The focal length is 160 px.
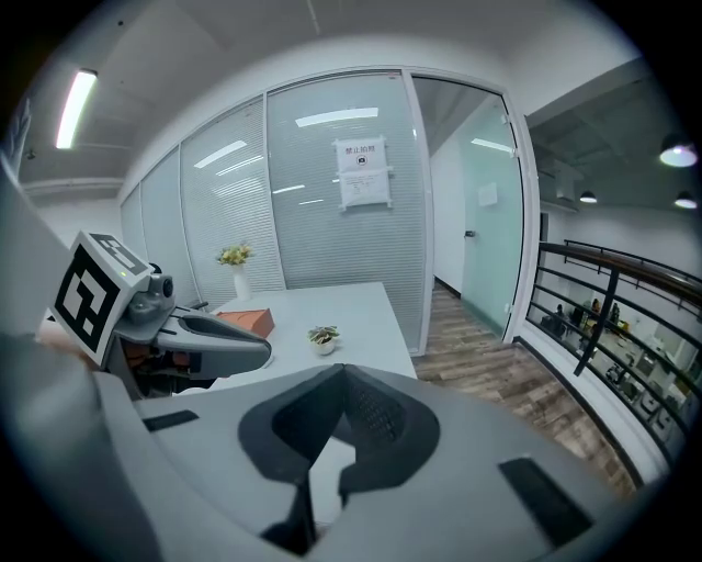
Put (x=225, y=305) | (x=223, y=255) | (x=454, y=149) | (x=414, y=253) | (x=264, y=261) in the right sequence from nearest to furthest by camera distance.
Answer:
(x=223, y=255) → (x=225, y=305) → (x=414, y=253) → (x=264, y=261) → (x=454, y=149)

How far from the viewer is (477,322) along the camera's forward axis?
1601 mm

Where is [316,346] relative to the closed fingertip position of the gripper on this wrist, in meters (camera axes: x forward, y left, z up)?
(0.307, 0.074, -0.112)

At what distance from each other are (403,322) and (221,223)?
168.8cm

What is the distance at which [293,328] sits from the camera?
581 mm

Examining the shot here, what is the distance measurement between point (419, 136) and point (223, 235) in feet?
5.40

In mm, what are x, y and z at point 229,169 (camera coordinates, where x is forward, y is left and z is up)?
(979, 919, 888)

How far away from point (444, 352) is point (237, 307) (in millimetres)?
1620

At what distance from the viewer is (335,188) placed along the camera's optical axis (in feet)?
3.30

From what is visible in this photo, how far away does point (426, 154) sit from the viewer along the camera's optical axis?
867 millimetres

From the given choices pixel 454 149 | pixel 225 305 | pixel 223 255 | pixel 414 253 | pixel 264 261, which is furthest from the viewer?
pixel 454 149

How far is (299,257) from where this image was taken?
1171 mm

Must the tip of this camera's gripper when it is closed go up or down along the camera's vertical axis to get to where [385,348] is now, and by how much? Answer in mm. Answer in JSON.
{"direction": "down", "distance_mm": 126}

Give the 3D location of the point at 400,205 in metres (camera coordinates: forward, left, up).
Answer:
(1.009, -0.353, 0.512)

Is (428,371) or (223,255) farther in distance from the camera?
(428,371)

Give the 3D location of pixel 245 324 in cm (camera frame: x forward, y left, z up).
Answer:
(49.0, 33.9, -13.6)

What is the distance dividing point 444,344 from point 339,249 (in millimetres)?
1299

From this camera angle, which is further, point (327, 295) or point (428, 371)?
point (428, 371)

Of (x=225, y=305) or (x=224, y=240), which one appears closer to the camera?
(x=225, y=305)

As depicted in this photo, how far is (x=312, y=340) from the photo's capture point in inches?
15.42

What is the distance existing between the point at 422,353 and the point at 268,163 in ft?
6.39

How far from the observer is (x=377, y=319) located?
1.903 ft

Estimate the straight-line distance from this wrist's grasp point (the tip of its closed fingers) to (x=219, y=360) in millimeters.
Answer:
97

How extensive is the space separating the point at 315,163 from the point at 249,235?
71.7 centimetres

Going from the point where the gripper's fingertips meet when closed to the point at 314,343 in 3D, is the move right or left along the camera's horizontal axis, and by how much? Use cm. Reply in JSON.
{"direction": "left", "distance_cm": 7.9}

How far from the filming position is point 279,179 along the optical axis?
100.3 centimetres

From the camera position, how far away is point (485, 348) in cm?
120.6
